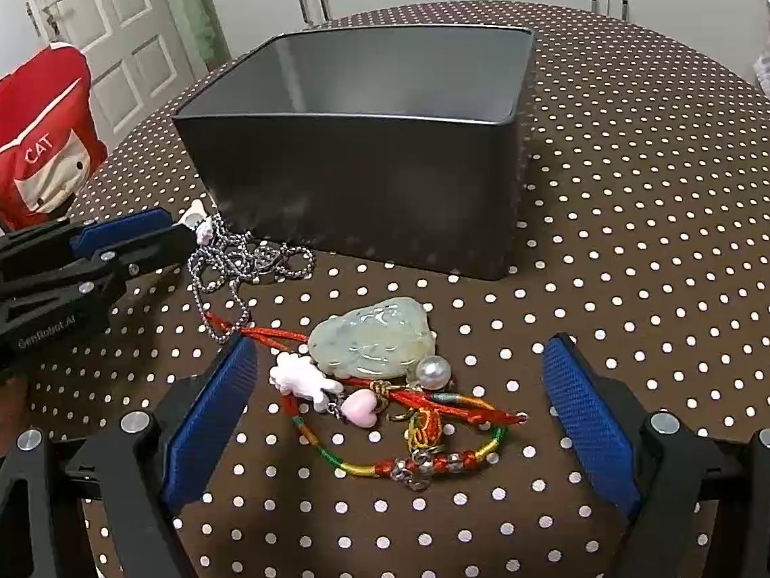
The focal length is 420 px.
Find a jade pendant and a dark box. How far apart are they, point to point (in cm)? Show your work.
Jade pendant: pixel (372, 342), depth ~ 13.7 cm
Dark box: pixel (372, 139), depth ~ 13.0 cm
Gap in the image plane ~ 6.6 cm
Depth gap = 13.7 - 13.0 = 0.7 cm
Distance = sqrt(gap in the image plane**2 + depth gap**2) = sqrt(6.6**2 + 0.7**2) = 6.6 cm
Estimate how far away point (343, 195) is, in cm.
15.2
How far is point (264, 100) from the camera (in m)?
0.159
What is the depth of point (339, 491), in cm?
10.9
